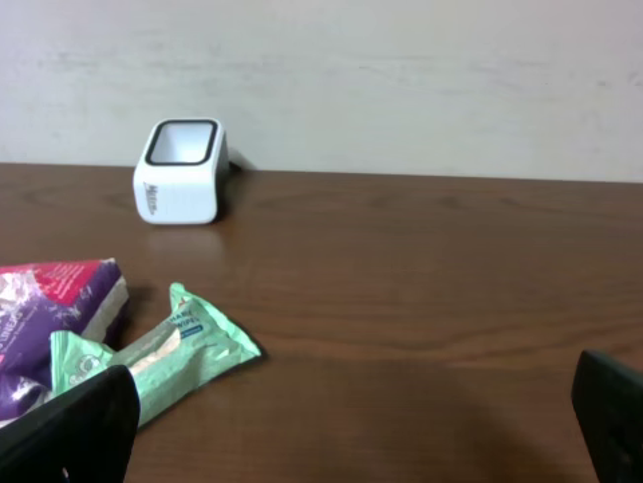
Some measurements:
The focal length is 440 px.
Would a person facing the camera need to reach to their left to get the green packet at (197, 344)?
No.
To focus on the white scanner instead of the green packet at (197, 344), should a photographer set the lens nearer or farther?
Farther.
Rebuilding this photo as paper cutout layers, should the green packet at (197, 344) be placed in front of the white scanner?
Yes.
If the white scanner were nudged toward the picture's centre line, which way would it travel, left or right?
Right.
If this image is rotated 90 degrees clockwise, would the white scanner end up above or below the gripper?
Above.
